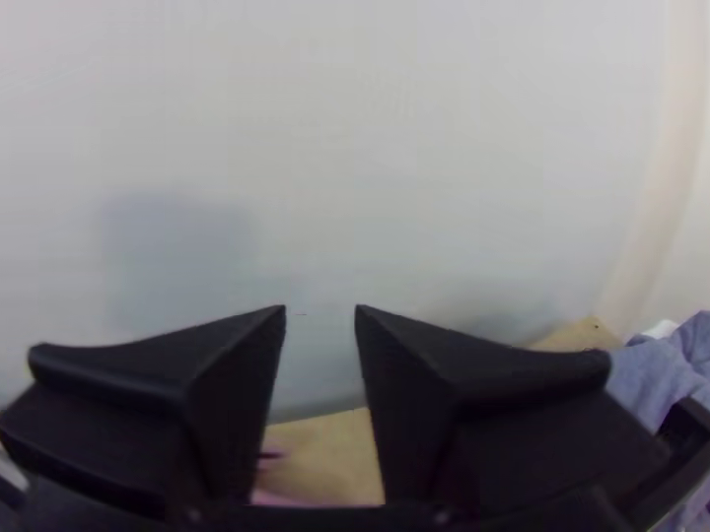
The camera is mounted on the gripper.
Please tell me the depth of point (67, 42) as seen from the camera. Roughly 8.9 cm.
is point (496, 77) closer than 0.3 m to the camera yes
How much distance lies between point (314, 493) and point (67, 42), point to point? I'd say 28.5 cm.
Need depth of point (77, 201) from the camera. Around 13.4 cm.
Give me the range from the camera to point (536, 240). Roughly 33.6 cm.
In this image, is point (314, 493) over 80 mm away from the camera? yes
